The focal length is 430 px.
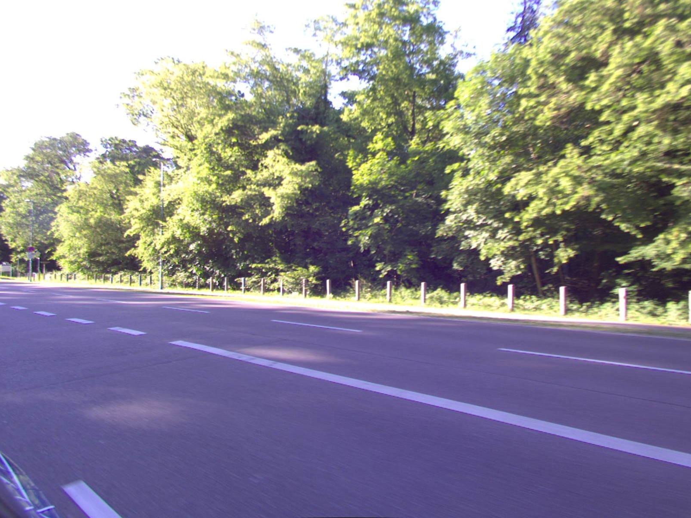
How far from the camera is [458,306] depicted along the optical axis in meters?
15.3

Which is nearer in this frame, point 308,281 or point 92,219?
point 308,281

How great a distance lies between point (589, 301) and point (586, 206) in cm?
319

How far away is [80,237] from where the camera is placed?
35984mm

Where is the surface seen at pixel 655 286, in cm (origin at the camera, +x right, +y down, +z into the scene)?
(1045, 91, 1436)

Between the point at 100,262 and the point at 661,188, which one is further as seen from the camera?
the point at 100,262

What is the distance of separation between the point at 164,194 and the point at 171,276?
205 inches

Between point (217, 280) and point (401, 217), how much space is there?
1261 cm

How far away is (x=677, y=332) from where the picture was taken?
8348 mm

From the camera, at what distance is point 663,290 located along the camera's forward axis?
46.8ft

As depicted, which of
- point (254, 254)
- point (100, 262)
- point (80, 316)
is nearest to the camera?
point (80, 316)

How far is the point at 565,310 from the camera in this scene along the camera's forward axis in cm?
1317

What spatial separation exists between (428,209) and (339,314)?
1205 centimetres

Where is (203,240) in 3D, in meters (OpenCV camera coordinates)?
(-8.56, -1.09, 26.11)

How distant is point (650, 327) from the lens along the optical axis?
30.8 feet

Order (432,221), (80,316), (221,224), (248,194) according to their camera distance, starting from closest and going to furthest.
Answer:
(80,316)
(432,221)
(248,194)
(221,224)

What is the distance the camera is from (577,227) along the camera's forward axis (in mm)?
14115

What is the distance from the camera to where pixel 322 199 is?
25.6 m

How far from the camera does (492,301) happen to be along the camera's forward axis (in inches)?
618

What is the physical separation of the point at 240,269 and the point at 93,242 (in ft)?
57.0

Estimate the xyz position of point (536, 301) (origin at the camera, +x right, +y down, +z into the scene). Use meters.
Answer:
(6.62, 1.46, 14.88)

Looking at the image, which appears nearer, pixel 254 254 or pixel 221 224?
pixel 221 224

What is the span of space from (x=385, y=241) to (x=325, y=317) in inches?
324
